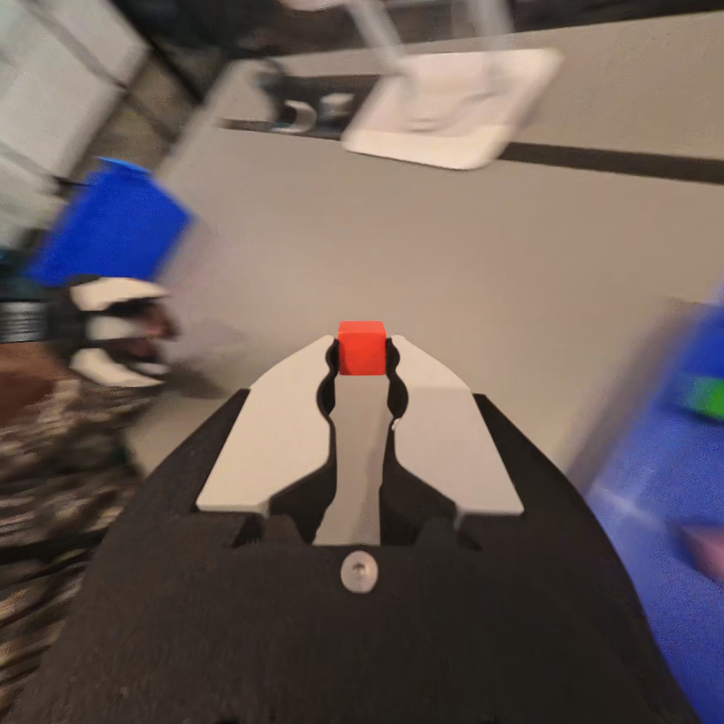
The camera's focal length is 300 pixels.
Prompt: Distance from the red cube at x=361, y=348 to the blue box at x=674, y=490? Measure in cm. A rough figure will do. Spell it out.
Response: twenty-five centimetres

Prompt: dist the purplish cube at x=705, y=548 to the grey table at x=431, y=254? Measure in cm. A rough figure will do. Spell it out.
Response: thirty-one centimetres

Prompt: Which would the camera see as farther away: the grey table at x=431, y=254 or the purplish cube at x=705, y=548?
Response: the grey table

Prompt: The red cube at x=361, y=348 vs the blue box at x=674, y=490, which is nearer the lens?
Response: the red cube

